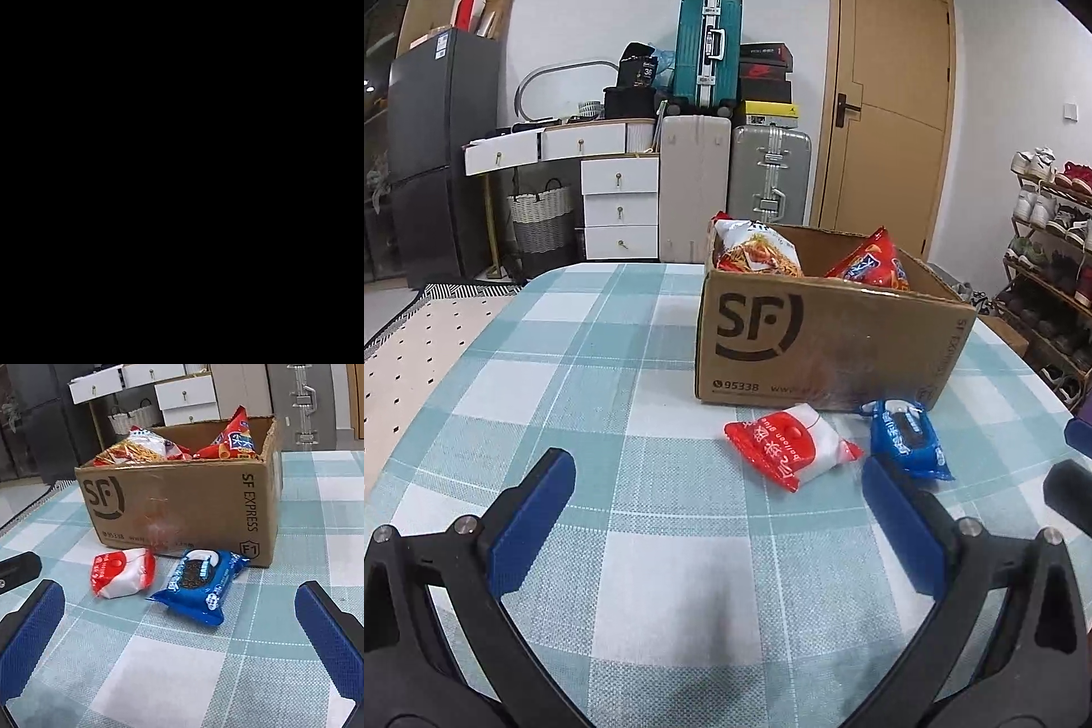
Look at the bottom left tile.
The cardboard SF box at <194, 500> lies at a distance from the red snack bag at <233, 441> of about 9 centimeters.
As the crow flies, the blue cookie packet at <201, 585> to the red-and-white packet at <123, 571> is 9 centimeters.
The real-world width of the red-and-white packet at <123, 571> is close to 7 centimeters.
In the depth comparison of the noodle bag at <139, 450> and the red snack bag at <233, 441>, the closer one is the red snack bag.
